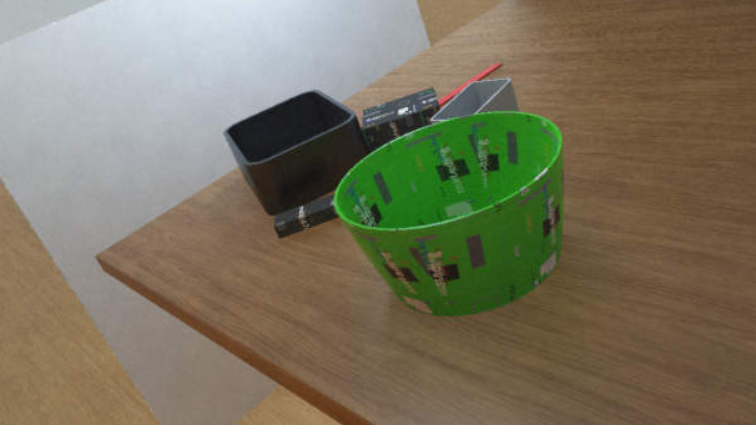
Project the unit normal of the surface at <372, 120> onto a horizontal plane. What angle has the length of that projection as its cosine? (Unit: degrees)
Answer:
~89 deg
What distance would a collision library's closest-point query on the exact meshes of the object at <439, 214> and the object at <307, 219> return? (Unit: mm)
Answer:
~122mm
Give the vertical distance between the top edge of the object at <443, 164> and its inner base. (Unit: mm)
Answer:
~98mm
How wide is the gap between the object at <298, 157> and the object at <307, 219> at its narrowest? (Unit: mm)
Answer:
~34mm
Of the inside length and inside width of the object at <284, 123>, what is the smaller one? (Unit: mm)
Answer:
~149mm
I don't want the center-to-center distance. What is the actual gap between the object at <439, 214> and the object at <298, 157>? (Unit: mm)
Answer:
~192mm
